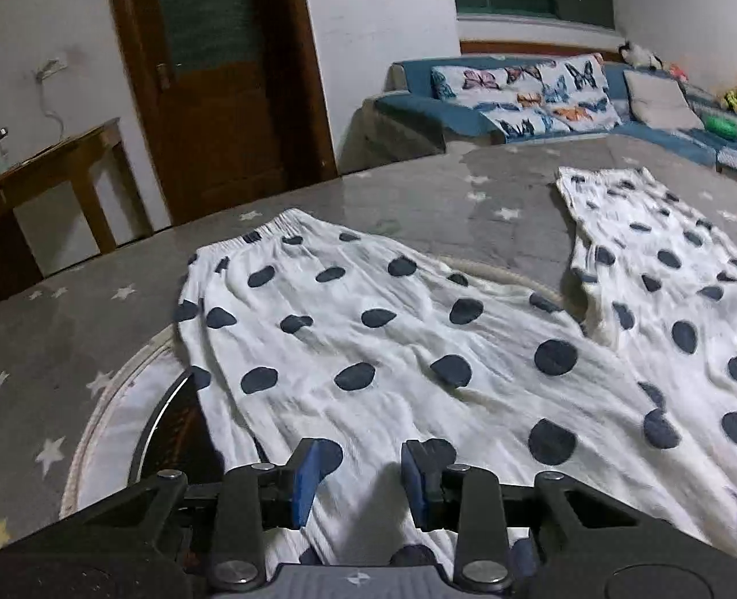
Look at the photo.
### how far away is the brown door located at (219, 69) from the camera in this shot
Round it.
about 187 cm

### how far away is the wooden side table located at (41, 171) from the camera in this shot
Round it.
about 100 cm

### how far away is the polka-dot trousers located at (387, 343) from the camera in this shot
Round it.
about 23 cm

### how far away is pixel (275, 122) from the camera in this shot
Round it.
about 209 cm

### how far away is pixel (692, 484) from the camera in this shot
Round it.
about 13 cm

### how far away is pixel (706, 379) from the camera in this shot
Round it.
about 17 cm

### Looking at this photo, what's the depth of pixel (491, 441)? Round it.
about 16 cm

